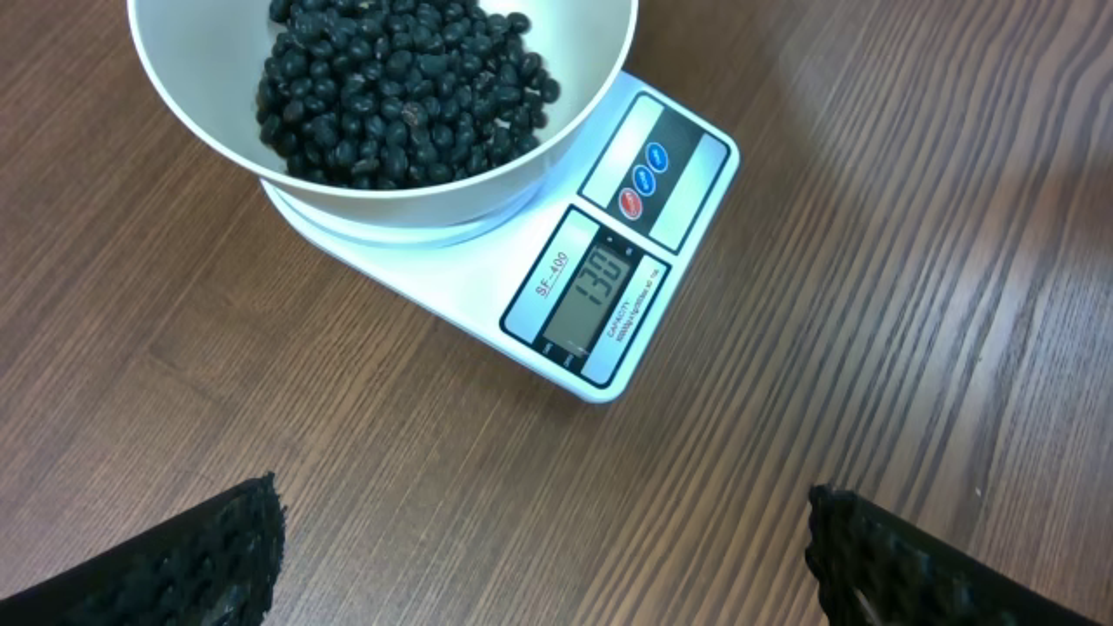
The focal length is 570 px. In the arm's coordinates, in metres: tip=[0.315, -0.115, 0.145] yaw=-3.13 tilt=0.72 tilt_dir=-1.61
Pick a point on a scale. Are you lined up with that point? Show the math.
Scale: at (550, 277)
Going straight down, the gripper lands at: (538, 484)
Gap right in the picture ≈ 0.003 m
Gap up in the picture ≈ 0.090 m
Picture right, in the arm's axes = (cos(yaw), sin(yaw)) = (cos(-3.13), sin(-3.13)) = (-1.000, -0.012)
Picture up, in the arm's axes = (-sin(yaw), cos(yaw)) = (0.012, -1.000)
Move = gap right * picture right + gap up * picture up = 0.003 * (-1.000, -0.012) + 0.090 * (0.012, -1.000) = (-0.002, -0.090) m
Target = tip + move = (0.315, -0.115) + (-0.002, -0.090) = (0.313, -0.205) m
Distance to move = sqrt((-0.002)^2 + (-0.090)^2) = 0.090 m
Lined up (within 0.02 m)? 0.090 >= 0.02, so no
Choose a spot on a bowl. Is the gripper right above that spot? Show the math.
Bowl: at (202, 37)
Going straight down, the gripper lands at: (538, 484)
Gap right in the picture ≈ -0.126 m
Gap up in the picture ≈ 0.157 m
Picture right, in the arm's axes = (cos(yaw), sin(yaw)) = (cos(-3.13), sin(-3.13)) = (-1.000, -0.012)
Picture up, in the arm's axes = (-sin(yaw), cos(yaw)) = (0.012, -1.000)
Move = gap right * picture right + gap up * picture up = -0.126 * (-1.000, -0.012) + 0.157 * (0.012, -1.000) = (0.128, -0.155) m
Target = tip + move = (0.315, -0.115) + (0.128, -0.155) = (0.443, -0.270) m
Distance to move = sqrt(0.128^2 + (-0.155)^2) = 0.201 m
Lined up (within 0.02 m)? 0.201 >= 0.02, so no
